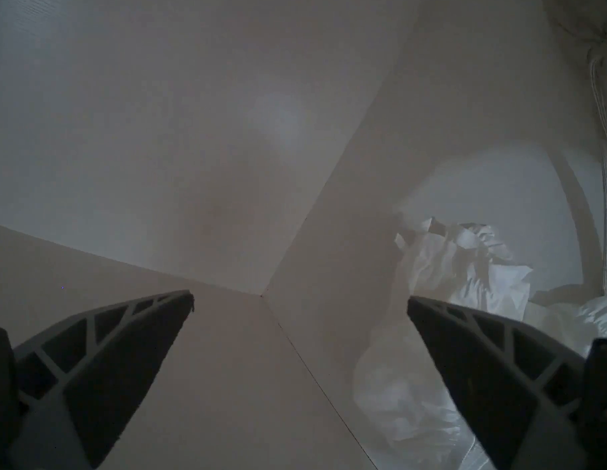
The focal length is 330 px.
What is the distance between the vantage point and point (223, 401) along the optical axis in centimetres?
30.6

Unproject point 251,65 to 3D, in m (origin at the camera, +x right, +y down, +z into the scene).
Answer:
(-0.064, -0.211, 0.383)

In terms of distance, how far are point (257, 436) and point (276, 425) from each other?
3.0cm

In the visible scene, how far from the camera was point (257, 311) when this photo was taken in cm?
50.4

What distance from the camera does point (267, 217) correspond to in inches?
19.49

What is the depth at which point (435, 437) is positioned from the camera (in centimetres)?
28.1

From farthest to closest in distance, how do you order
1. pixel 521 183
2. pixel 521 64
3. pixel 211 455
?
pixel 521 64 → pixel 521 183 → pixel 211 455

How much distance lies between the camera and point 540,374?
0.064 meters

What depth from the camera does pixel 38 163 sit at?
313 millimetres

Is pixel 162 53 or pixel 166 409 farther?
pixel 162 53

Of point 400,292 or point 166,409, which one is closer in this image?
point 166,409

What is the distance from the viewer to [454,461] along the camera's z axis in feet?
0.849

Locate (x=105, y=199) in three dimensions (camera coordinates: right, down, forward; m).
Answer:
(-0.237, -0.040, 0.368)

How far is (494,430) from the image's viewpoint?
7.0 cm

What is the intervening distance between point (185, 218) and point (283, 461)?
12.00 inches

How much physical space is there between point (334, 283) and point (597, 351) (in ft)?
1.303

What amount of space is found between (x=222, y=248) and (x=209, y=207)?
0.070m

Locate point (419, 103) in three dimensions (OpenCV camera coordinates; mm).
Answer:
(159, -176, 419)

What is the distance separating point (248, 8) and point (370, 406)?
1.494ft

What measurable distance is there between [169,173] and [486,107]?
15.22 inches

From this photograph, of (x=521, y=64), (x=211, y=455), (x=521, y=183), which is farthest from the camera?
(x=521, y=64)

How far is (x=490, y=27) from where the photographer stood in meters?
0.360
